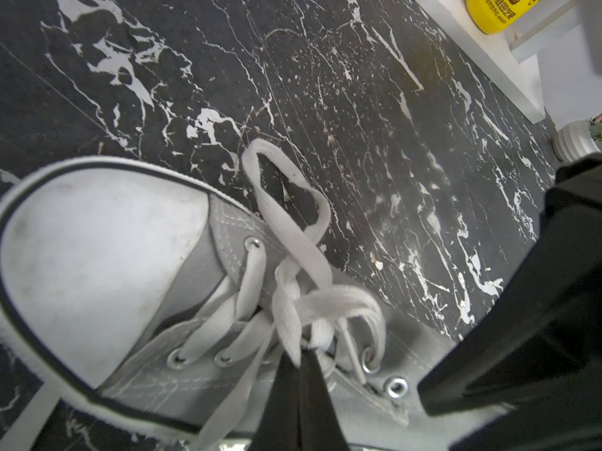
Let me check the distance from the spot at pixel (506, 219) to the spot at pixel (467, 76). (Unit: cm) I'd say 17.8 centimeters.
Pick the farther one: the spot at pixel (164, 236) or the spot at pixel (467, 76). It would be the spot at pixel (467, 76).
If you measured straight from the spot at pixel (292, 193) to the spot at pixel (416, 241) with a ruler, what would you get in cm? I'd say 11.5 centimeters.
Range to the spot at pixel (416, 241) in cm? It's 20.9 centimeters away.
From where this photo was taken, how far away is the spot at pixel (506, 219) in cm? Around 28.8 centimeters.
